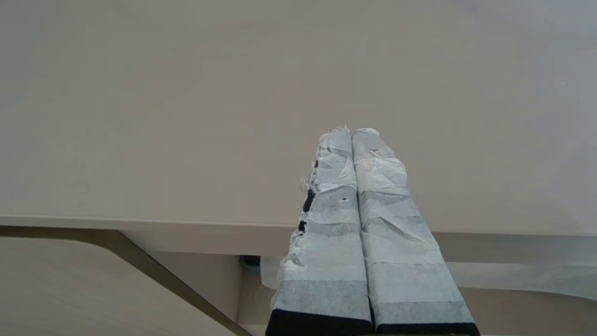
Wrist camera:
Depth of the bare counter at (172, 95) from the viewer? Measure in cm.
28.8 cm.
I want to know how far the point at (382, 102) is from the camera. Measure in cm.
27.6 cm.
the camera and the point at (462, 192) less than 10 cm apart?
No.
